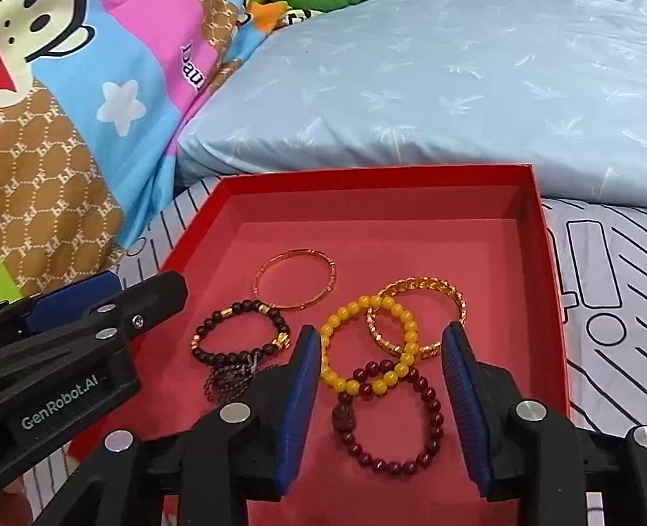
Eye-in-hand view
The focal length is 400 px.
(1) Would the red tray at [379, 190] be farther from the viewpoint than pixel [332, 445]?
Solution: Yep.
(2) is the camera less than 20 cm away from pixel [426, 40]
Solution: Nope.
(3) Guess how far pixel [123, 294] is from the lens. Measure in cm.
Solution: Roughly 14.0 cm.
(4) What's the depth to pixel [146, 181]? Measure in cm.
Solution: Roughly 42.1 cm.
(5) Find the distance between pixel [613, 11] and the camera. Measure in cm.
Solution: Roughly 47.3 cm.
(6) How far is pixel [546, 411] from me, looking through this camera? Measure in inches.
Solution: Roughly 2.7 in.
